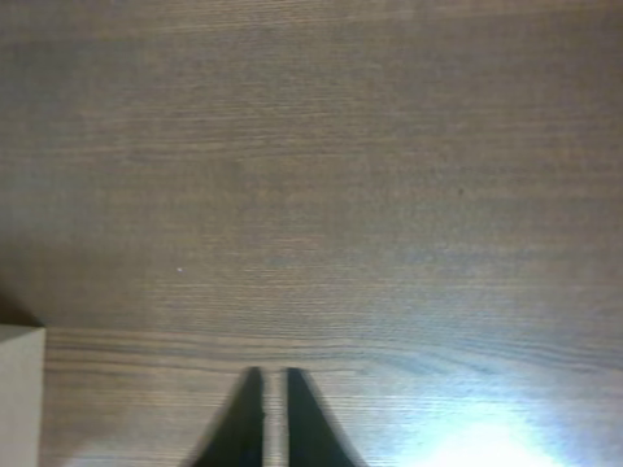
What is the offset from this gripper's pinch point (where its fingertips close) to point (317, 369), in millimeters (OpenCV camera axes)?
(12, 70, 232)

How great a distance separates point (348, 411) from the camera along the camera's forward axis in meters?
0.327

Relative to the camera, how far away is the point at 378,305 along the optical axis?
329mm

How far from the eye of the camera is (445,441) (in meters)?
0.328

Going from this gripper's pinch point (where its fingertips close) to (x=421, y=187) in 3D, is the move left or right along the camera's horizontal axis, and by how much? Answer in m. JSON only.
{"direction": "right", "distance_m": 0.092}

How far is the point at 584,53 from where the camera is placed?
1.101 ft

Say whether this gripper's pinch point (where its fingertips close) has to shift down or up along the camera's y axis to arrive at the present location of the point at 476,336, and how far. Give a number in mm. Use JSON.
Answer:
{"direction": "down", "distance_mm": 44}

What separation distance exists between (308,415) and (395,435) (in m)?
0.293

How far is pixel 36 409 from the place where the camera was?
0.315 m

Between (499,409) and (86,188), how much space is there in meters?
0.365

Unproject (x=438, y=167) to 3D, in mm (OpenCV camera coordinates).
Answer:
(96, -50, 332)

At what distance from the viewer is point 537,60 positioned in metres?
0.335

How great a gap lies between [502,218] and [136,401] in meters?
0.318

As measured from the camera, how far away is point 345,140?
13.01 inches

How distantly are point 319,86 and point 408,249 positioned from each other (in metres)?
0.144

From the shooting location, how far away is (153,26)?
1.079 feet

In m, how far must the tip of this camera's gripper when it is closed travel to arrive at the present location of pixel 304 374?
0.242

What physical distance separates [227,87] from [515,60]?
8.80 inches

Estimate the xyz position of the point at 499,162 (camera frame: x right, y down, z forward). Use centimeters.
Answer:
(14.2, -5.4, 33.3)

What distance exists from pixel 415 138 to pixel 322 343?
0.570 ft

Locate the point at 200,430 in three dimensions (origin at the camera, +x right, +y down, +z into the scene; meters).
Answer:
(-0.087, 0.155, 0.324)

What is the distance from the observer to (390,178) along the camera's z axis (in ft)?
1.084
